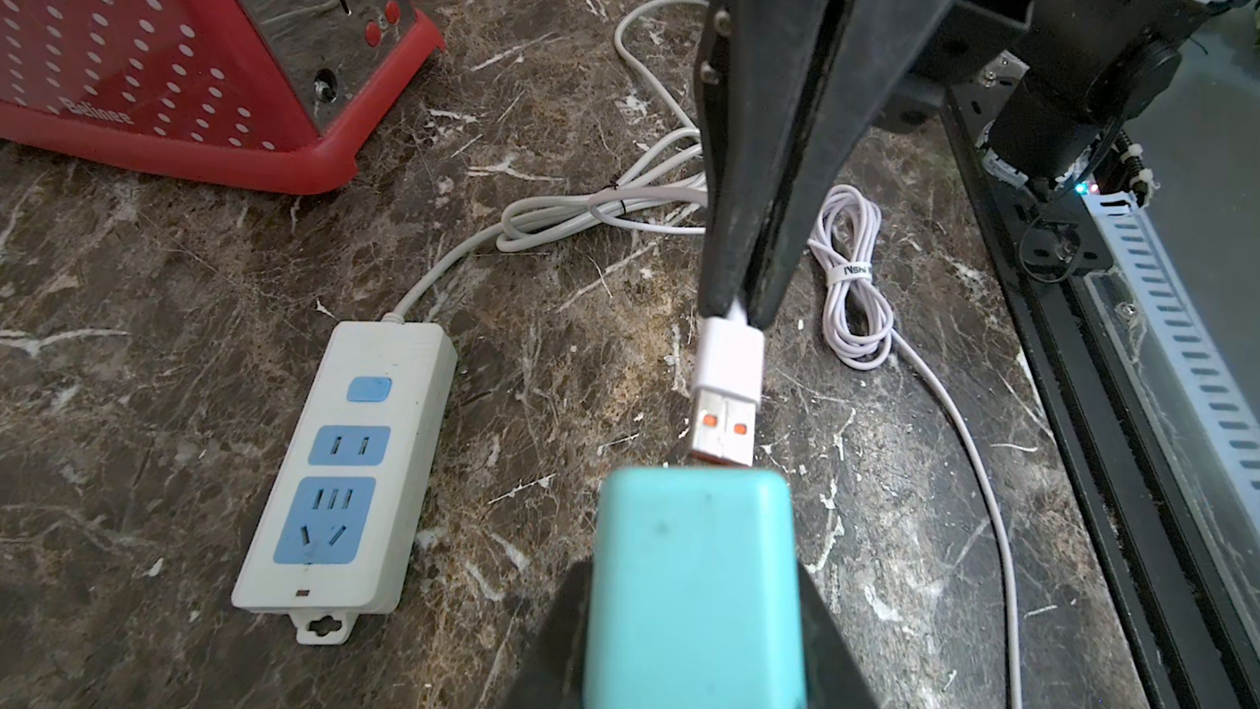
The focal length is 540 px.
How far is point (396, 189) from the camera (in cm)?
38.1
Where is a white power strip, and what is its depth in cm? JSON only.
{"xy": [327, 557], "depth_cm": 22.9}
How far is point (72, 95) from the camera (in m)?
0.32
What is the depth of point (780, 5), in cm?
10.4
